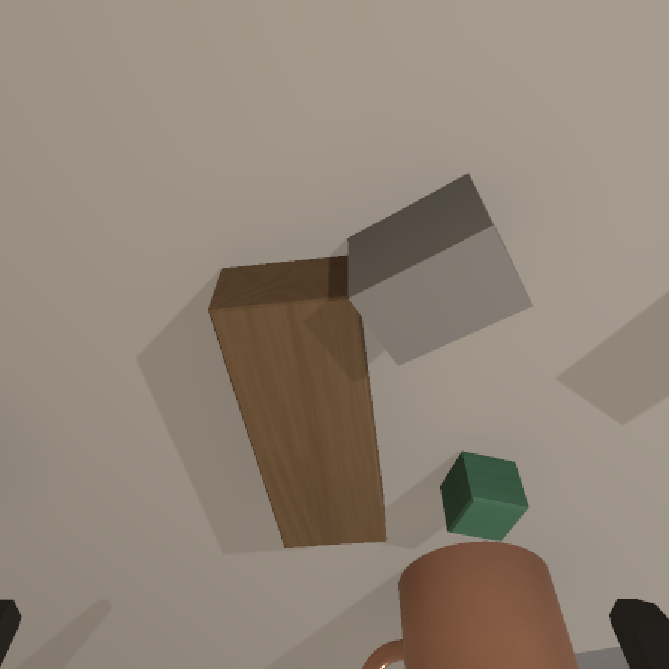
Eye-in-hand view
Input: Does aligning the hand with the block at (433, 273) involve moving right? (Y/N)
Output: Y.
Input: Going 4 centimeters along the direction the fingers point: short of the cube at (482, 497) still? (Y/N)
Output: Y.
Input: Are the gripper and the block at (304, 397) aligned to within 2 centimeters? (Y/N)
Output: N.
